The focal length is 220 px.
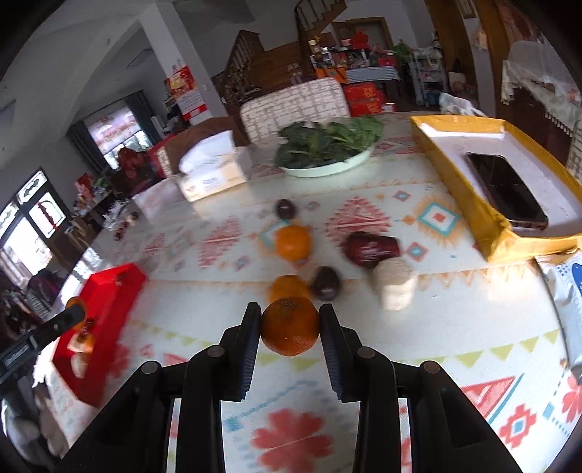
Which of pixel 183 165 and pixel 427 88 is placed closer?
pixel 183 165

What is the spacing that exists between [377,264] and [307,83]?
813 millimetres

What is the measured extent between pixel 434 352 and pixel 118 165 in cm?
438.0

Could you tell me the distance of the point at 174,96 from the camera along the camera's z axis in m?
1.956

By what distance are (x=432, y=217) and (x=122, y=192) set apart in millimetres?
3896

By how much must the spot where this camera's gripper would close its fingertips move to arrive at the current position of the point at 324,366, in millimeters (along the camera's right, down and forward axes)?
(26, 46, 13)

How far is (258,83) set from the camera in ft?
9.970

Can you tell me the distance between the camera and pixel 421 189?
23.2cm

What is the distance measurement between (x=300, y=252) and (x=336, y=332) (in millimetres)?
125

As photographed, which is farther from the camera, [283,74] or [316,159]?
[283,74]

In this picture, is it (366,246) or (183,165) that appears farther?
(183,165)

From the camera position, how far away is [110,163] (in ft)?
13.303

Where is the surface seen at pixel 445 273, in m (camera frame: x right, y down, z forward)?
(0.133, 0.019, 0.153)

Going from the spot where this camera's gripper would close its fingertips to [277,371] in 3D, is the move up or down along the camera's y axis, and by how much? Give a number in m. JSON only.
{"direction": "down", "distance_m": 0.054}

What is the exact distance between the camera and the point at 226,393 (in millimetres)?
61

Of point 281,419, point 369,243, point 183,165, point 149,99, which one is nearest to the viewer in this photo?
point 281,419

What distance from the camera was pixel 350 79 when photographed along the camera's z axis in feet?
6.355

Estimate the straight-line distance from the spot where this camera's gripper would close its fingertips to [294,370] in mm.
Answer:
54

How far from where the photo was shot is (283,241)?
20.8 centimetres

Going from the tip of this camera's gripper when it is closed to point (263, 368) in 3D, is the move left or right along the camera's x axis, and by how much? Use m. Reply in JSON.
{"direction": "left", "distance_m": 0.020}

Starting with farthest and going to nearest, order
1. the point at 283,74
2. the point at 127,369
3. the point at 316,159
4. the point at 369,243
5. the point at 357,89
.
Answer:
the point at 283,74 > the point at 357,89 > the point at 316,159 > the point at 127,369 > the point at 369,243

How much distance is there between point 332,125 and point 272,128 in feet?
1.890

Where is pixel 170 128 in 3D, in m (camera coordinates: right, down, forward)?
(-1.588, -1.667, 2.404)

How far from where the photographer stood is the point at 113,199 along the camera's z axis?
2.894m

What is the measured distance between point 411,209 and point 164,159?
112.2cm

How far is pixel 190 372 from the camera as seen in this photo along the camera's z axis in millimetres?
60

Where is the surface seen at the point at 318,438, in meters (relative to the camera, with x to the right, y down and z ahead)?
(0.020, 0.121, 0.106)
